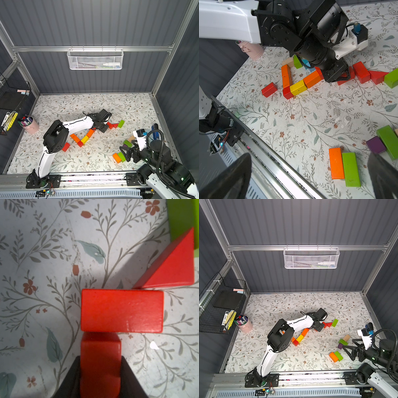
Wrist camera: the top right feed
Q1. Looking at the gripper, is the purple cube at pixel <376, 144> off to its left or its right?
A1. right

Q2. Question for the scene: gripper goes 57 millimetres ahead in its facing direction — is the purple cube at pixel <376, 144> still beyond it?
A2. yes

